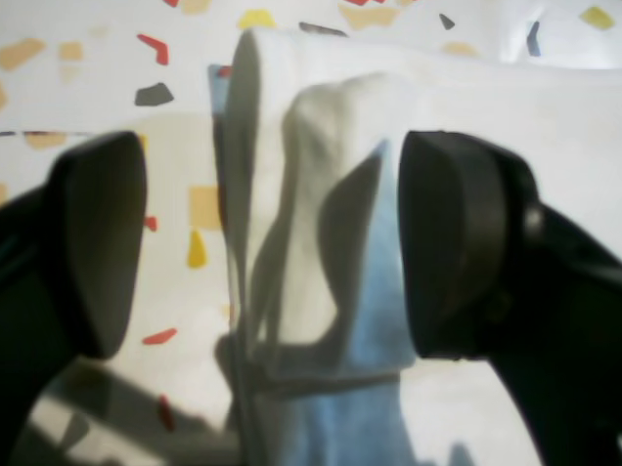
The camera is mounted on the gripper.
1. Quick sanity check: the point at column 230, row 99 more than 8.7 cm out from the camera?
Yes.
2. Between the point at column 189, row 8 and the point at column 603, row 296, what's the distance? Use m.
0.14 m.
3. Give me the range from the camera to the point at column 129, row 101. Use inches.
6 in.
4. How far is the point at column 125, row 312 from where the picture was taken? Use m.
0.10 m.
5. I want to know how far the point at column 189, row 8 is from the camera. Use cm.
16 cm.
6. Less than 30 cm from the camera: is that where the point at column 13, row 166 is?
Yes.
